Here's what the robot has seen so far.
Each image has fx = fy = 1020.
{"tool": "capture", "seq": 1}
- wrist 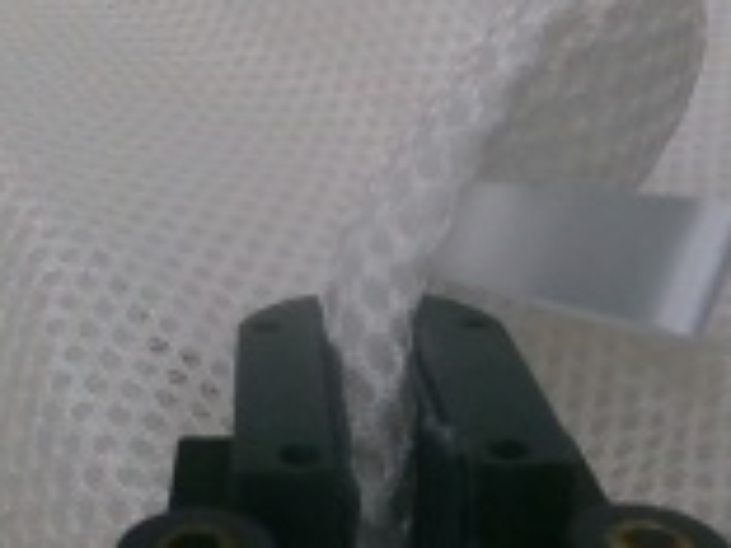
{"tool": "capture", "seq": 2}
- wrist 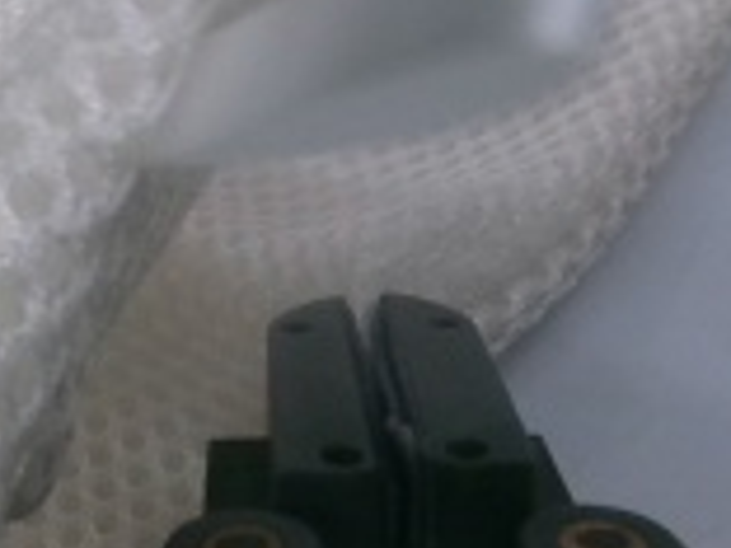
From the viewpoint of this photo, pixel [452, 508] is 7.5 cm away.
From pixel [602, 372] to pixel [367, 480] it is 6.5 cm.
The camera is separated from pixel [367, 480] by 7.5 cm.
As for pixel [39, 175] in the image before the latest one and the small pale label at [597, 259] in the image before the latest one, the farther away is pixel [39, 175] in the image before the latest one.
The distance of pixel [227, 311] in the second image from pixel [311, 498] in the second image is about 5.4 cm.
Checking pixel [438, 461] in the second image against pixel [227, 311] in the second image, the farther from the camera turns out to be pixel [227, 311] in the second image.
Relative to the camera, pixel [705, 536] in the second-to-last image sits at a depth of 7.0 cm.
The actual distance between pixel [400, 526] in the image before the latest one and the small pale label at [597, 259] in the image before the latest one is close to 5.6 cm.
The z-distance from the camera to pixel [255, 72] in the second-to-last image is 21.4 cm.
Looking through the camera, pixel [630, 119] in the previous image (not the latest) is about 15.1 cm away.
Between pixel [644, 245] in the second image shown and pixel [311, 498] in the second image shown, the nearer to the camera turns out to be pixel [311, 498] in the second image shown.
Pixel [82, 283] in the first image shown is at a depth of 16.2 cm.
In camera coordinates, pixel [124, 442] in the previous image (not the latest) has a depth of 12.8 cm.
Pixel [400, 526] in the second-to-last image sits 9.3 cm from the camera.
